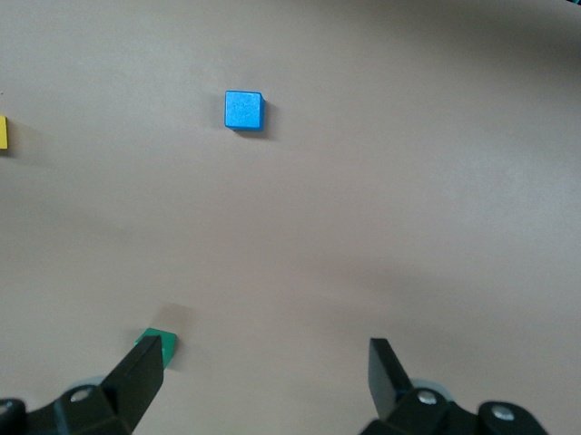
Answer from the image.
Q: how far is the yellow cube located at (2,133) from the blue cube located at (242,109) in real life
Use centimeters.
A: 38.0cm
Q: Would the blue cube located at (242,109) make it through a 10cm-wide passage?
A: Yes
